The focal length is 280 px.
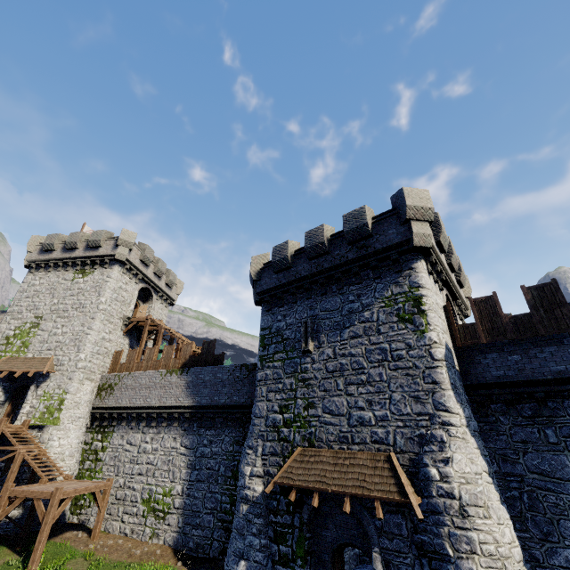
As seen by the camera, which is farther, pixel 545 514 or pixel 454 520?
pixel 545 514

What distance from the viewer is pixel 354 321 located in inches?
539

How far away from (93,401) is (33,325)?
29.0ft

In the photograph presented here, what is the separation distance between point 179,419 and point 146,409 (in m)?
3.01

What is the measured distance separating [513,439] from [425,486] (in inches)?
180

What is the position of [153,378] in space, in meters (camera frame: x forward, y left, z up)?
(21.72, 10.01, -7.09)

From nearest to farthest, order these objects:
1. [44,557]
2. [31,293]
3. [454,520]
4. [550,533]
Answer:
[454,520] → [550,533] → [44,557] → [31,293]

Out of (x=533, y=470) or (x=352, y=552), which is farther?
(x=352, y=552)

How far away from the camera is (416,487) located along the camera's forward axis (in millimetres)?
9688

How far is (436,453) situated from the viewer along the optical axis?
962 centimetres

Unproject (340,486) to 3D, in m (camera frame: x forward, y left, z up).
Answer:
(10.51, -2.05, -7.44)

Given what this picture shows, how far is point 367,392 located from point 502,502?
16.9 ft

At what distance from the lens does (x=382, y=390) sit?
11.7m

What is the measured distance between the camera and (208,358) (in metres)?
21.3

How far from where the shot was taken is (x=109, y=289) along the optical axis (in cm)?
2567

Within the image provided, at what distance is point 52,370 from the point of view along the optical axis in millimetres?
22125

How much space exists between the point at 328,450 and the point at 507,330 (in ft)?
29.5

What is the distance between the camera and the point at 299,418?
533 inches

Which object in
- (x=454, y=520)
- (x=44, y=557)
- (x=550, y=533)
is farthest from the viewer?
(x=44, y=557)

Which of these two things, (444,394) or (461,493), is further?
(444,394)

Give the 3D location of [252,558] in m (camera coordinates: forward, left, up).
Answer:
(11.94, 1.36, -11.47)

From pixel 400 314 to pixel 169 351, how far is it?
18.4 meters

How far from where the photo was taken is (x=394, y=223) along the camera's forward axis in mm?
13883
